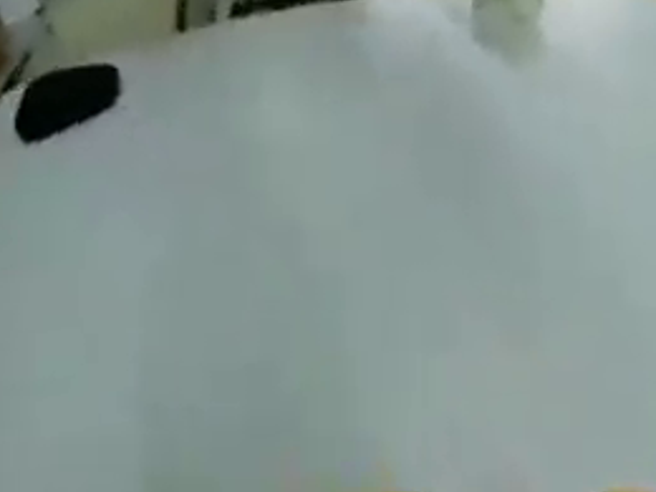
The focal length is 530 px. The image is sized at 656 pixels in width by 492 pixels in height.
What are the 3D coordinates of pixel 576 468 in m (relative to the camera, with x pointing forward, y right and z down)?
(0.164, 0.083, 0.081)

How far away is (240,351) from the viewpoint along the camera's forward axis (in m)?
0.223

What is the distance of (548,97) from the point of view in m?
0.328

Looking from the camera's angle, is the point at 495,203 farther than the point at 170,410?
Yes

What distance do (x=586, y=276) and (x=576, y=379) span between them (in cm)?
5.6

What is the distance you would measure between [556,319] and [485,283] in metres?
0.035

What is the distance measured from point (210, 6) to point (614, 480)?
201.3 cm

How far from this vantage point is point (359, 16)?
452 mm

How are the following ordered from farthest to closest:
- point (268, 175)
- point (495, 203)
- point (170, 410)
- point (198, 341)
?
1. point (268, 175)
2. point (495, 203)
3. point (198, 341)
4. point (170, 410)

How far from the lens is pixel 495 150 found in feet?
0.960

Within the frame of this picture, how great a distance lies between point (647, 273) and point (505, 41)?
0.255m

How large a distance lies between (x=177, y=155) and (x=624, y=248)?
0.267 m

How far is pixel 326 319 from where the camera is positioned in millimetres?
228

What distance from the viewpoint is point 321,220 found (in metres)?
0.271

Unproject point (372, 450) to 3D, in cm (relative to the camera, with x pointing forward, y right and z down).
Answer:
(18.4, 1.3, 7.3)

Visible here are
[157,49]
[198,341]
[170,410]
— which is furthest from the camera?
[157,49]

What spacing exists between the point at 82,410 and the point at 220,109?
22.2cm

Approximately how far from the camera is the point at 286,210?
0.280 metres

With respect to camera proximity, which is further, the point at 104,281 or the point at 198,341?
the point at 104,281

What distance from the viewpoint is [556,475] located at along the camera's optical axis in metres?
0.163

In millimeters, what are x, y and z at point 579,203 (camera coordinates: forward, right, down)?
(255, 129, -23)

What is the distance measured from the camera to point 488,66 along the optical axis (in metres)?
0.365

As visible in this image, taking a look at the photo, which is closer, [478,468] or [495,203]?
[478,468]
